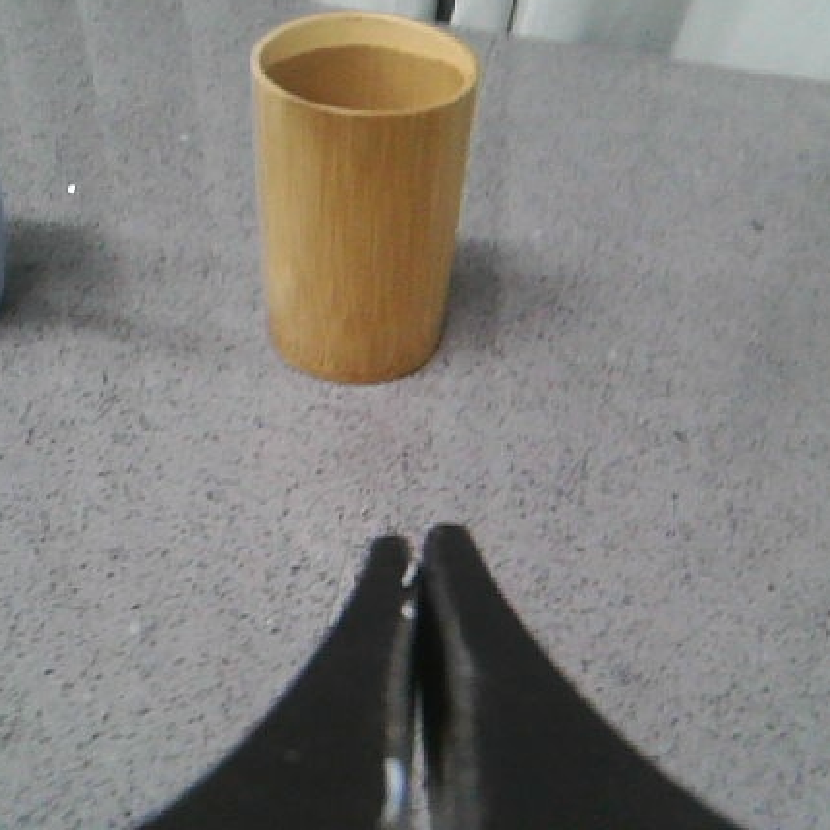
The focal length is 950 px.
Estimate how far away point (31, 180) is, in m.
0.496
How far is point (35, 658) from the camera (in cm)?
30.4
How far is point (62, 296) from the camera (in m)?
0.432
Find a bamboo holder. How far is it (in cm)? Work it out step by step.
Location: (366, 95)
Edges: (364, 12), (364, 382)
Size in the image = 382 - 12 = 370 px
Physical size ≈ 14.7 cm
Depth = focal length × physical size / size in the image = 950 × 14.7 / 370 = 37.7 cm
